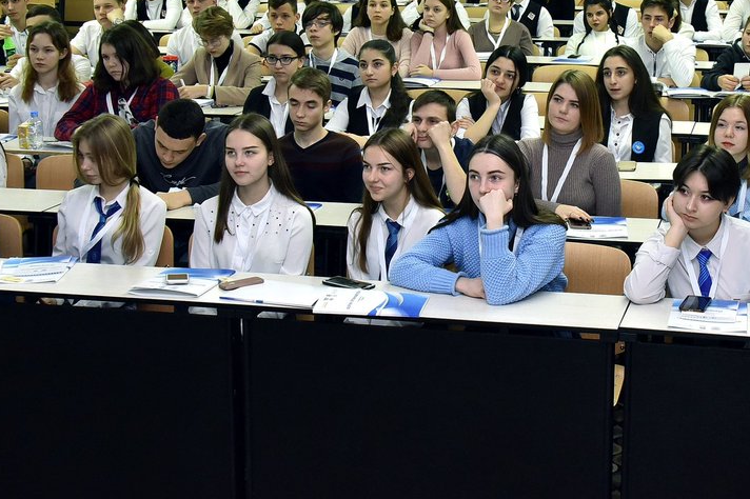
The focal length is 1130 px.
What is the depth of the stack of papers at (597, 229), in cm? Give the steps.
Opposite edges: (567, 229), (627, 228)
Physical size ~ 22.5 cm
Size in pixels = sqrt((627 - 567)**2 + (229 - 228)**2) = 60 px
Depth = focal length * physical size / size in pixels = 1130 * 22.5 / 60 = 423.8 cm
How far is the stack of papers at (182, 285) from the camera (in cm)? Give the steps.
Opposite edges: (129, 292), (234, 272)
Physical size ~ 31.3 cm
Size in pixels = sqrt((234 - 129)**2 + (292 - 272)**2) = 107 px
Depth = focal length * physical size / size in pixels = 1130 * 31.3 / 107 = 330.6 cm
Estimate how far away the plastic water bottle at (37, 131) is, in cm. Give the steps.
Opposite edges: (33, 110), (39, 147)
Physical size ~ 20.0 cm
Size in pixels = sqrt((39 - 33)**2 + (147 - 110)**2) = 37 px
Depth = focal length * physical size / size in pixels = 1130 * 20.0 / 37 = 610.8 cm
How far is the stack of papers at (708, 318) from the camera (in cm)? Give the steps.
Opposite edges: (669, 313), (748, 319)
Physical size ~ 21.4 cm
Size in pixels = sqrt((748 - 669)**2 + (319 - 313)**2) = 79 px
Depth = focal length * physical size / size in pixels = 1130 * 21.4 / 79 = 306.1 cm
